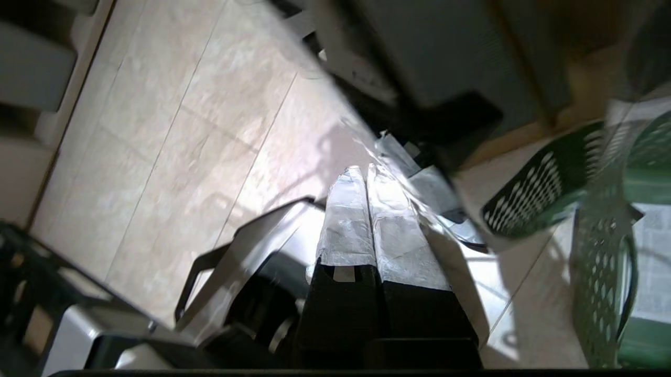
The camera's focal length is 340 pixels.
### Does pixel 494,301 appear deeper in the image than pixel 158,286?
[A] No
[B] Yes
A

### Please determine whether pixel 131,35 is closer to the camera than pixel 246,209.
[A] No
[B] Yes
A

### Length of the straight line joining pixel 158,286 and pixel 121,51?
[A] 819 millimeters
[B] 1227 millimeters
A

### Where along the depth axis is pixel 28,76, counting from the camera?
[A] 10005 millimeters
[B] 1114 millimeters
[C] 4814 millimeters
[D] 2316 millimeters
B

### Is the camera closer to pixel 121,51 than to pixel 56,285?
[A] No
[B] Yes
A

